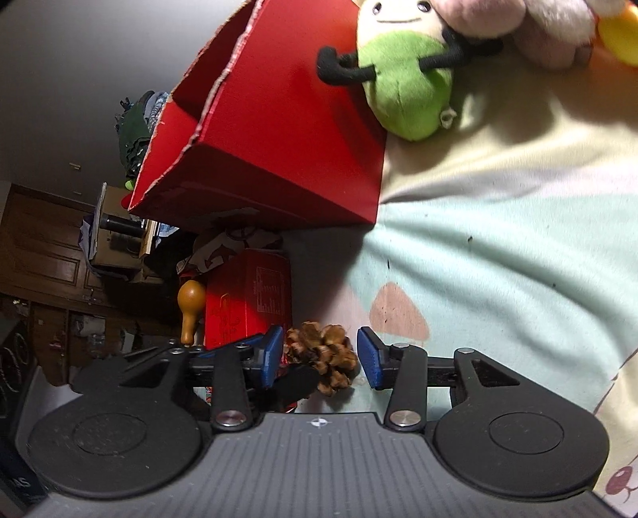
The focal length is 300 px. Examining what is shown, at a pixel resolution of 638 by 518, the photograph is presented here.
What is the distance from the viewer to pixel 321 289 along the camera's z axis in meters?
0.21

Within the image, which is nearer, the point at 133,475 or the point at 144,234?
the point at 133,475

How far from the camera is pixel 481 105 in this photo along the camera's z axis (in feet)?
0.48

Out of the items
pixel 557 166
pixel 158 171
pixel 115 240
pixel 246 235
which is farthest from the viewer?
pixel 115 240

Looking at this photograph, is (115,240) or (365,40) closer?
(365,40)

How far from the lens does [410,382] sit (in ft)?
0.23

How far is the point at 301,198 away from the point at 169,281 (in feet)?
4.31

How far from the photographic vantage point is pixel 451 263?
150 mm

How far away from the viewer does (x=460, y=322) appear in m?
0.14

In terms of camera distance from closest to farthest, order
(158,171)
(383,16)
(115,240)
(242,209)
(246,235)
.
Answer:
(383,16)
(242,209)
(246,235)
(158,171)
(115,240)

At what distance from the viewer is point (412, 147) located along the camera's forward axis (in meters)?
0.18

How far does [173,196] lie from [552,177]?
23.1cm

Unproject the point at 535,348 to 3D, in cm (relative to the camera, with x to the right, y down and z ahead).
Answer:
(9.8, 4.2, 10.7)

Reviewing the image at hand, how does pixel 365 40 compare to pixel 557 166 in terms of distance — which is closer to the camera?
pixel 557 166

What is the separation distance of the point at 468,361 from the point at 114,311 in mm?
2729

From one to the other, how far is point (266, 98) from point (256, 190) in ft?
0.17

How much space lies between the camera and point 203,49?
0.24m

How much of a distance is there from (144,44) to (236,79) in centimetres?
82.4

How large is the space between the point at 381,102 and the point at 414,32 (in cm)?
4.9

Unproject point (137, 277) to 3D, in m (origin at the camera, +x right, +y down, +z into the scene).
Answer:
(-0.870, 0.092, 1.197)

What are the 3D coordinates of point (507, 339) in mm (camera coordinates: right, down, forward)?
(88, 39, 119)

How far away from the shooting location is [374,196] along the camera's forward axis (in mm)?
189

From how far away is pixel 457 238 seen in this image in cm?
15.0
